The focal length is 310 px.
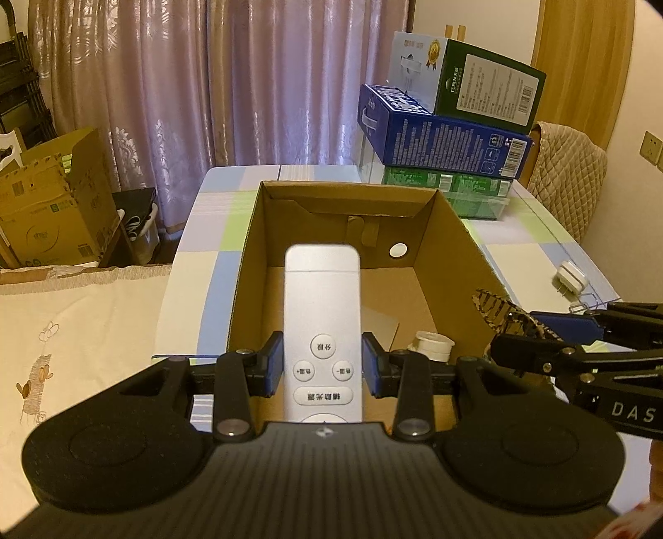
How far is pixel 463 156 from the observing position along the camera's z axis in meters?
0.455

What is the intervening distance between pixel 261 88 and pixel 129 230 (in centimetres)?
86.2

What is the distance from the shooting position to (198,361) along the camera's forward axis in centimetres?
30.2

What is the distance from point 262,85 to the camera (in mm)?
1208

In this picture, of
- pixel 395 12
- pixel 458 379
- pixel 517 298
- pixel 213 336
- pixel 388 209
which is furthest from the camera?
pixel 395 12

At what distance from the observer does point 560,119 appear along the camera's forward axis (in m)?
0.618

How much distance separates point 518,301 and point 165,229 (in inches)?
66.33

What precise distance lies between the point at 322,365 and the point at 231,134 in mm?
1395

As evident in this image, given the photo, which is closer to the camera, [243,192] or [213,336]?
[213,336]

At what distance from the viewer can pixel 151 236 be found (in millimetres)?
1357

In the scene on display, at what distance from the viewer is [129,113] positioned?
114.0 cm

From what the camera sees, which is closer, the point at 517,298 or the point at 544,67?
the point at 517,298

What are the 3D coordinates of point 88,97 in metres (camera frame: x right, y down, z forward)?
(-1.147, -0.803, 1.011)

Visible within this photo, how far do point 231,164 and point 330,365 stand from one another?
56.31 inches

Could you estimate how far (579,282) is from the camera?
374 mm

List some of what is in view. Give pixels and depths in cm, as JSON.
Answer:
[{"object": "stacked retail boxes", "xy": [448, 137], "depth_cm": 42.9}, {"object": "white remote control", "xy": [322, 332], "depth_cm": 14.8}, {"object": "white plug adapter", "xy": [572, 280], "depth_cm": 38.3}, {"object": "open cardboard box", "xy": [456, 232], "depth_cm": 30.8}, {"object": "flat pale card", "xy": [379, 324], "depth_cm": 35.1}, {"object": "counter", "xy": [539, 257], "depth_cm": 48.2}]

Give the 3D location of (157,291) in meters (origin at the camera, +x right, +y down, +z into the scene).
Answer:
(-0.425, 0.073, 0.703)

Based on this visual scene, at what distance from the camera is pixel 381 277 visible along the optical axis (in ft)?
1.352
